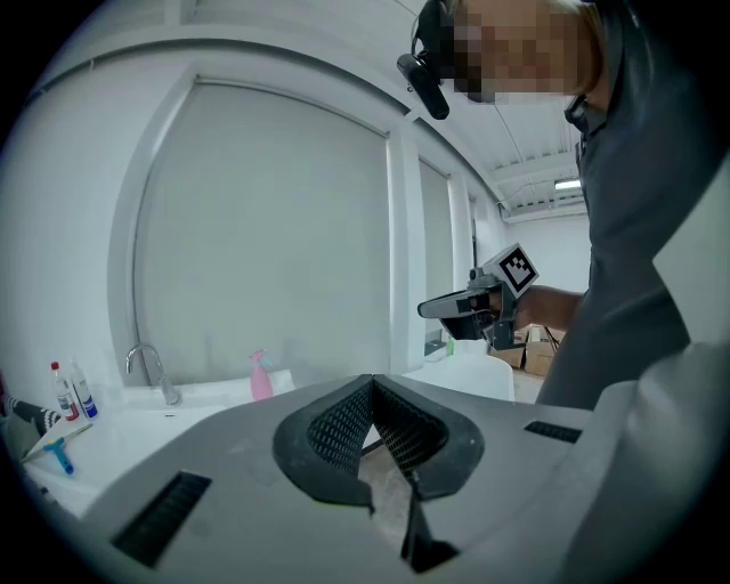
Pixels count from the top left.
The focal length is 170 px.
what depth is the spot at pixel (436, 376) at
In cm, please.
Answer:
It's about 107.8 cm away.
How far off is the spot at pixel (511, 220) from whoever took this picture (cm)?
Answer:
It's roughly 258.2 cm from the lens.
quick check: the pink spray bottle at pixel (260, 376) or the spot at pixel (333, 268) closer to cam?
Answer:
The nearer one is the pink spray bottle at pixel (260, 376).
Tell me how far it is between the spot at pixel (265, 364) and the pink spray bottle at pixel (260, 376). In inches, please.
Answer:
I get 2.0 in.
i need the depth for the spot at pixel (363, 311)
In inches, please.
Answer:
45.2 in or so.
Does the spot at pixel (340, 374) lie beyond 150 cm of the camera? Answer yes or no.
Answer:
No
